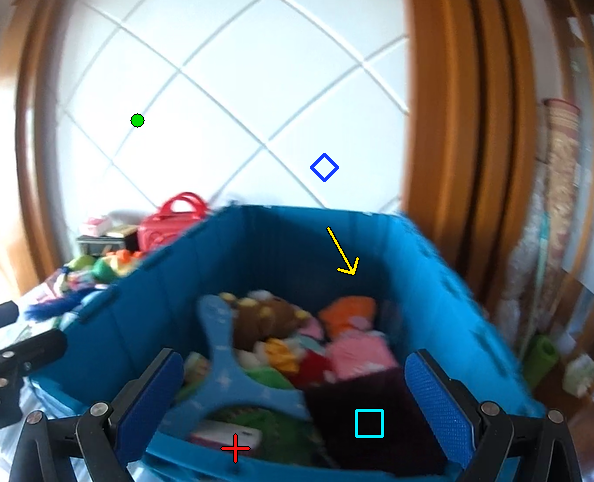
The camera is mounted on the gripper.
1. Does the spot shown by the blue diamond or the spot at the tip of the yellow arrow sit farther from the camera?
the spot shown by the blue diamond
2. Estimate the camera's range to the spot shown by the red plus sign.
23.5 centimetres
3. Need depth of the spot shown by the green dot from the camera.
77.2 centimetres
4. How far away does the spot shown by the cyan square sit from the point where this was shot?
23.5 centimetres
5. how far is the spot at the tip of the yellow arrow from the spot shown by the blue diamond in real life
32.4 centimetres
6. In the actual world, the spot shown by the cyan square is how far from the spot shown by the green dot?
105.7 centimetres
